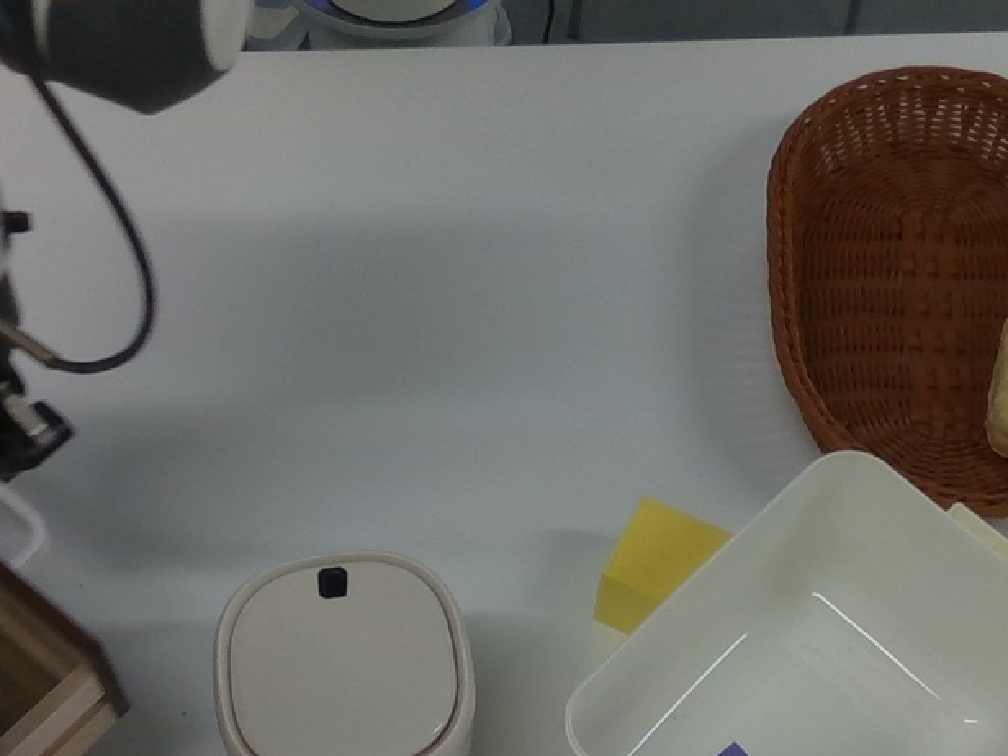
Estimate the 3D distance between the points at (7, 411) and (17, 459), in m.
0.028
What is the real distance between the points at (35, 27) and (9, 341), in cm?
16.0
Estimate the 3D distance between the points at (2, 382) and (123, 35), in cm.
19.6
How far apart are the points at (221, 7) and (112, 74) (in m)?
0.050
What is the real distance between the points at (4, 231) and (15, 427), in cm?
11.4
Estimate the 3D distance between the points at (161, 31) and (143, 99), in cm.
3.9
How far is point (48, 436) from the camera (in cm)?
70.4
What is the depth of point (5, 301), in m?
0.657
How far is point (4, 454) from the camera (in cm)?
72.2
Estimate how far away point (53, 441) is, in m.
0.706
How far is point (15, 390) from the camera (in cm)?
69.6
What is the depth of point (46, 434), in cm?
70.4
